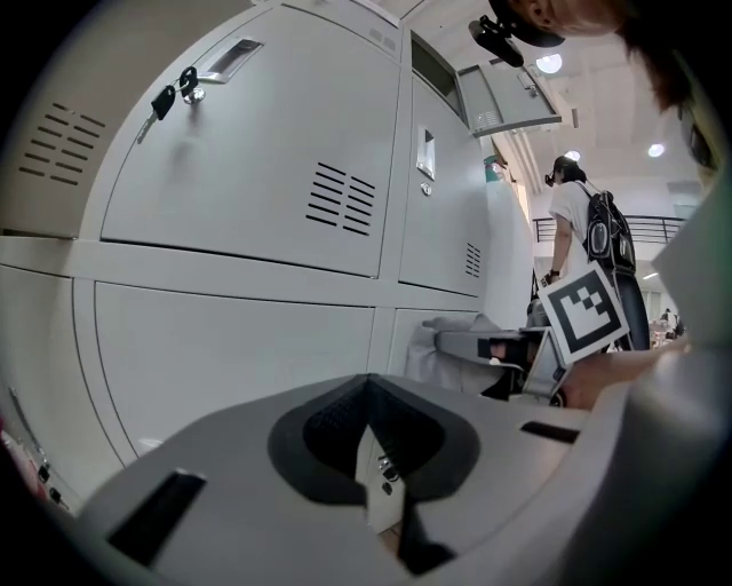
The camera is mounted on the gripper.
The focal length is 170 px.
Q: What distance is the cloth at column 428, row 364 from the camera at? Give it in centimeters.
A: 21.4 centimeters
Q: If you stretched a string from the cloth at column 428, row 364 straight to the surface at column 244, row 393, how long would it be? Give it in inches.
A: 8.2 inches
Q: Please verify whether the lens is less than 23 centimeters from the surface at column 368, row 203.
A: Yes
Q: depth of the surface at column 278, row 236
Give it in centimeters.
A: 12.3 centimeters
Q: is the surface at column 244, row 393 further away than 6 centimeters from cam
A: Yes
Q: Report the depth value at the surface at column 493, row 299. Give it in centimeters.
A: 36.6 centimeters
